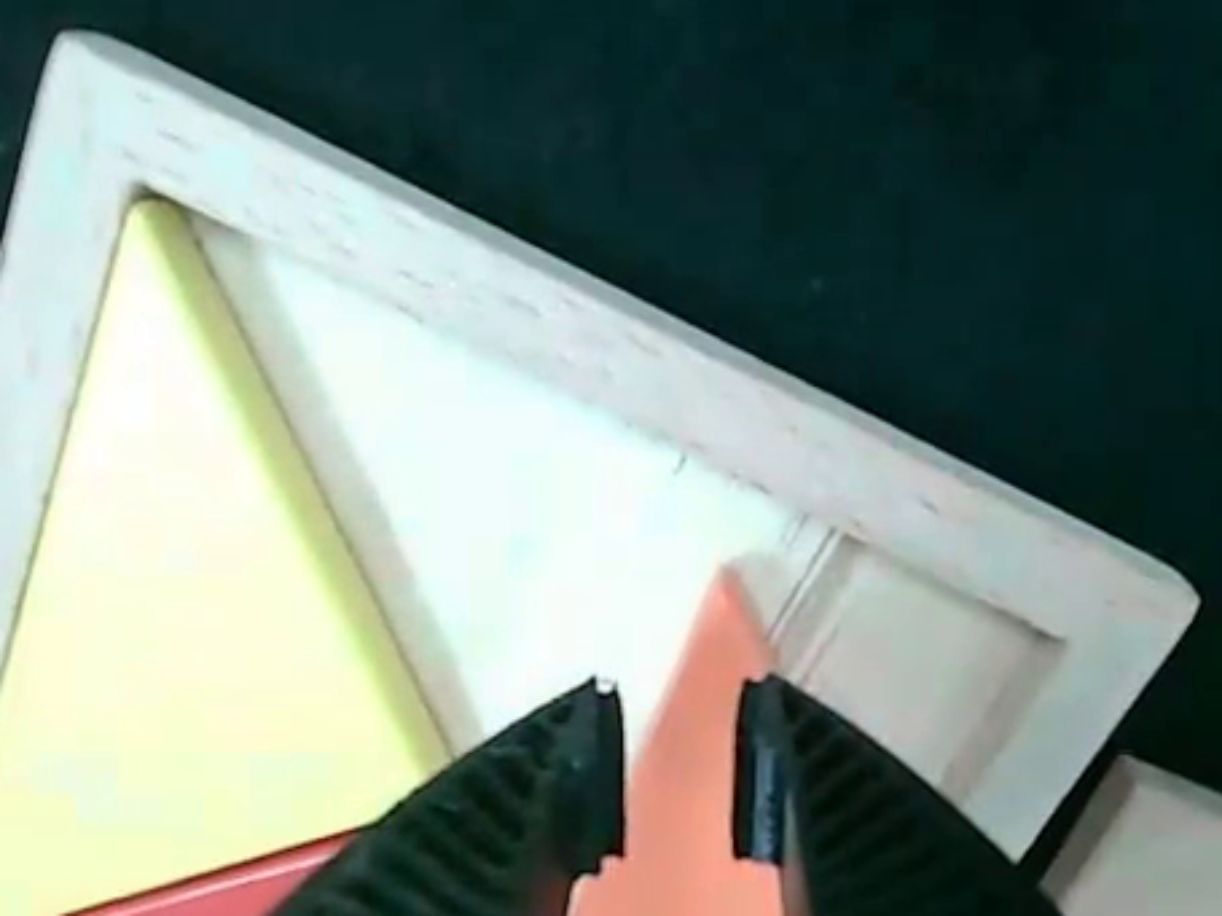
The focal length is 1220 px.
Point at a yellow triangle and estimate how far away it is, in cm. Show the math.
Position in the image: (210, 707)
Opposite edges: (32, 570), (406, 671)
Apparent size = √((406 - 32)² + (671 - 570)²) = 387 px
Real size ≈ 4.0 cm
Distance = focal length × real size / apparent size = 1220 × 4.0 / 387 = 12.6 cm
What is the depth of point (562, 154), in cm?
11.7
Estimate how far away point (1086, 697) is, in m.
0.127
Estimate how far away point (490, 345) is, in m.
0.118
